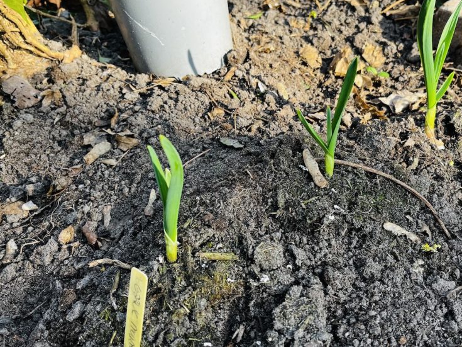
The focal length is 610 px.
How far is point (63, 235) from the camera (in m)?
0.48
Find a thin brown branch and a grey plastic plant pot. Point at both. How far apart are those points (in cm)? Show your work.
Thin brown branch: pixel (402, 186), depth: about 50.0 cm
Grey plastic plant pot: pixel (170, 7), depth: about 60.3 cm
Difference across the image: about 27.1 cm
Depth difference = 60.3 - 50.0 = 10.3 cm
Total distance = sqrt(difference across the image^2 + depth difference^2) = sqrt(27.1^2 + 10.3^2) = 29.0 cm
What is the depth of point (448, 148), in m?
0.55
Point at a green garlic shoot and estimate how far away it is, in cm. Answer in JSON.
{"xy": [437, 60], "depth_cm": 50.9}
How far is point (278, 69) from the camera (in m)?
0.66
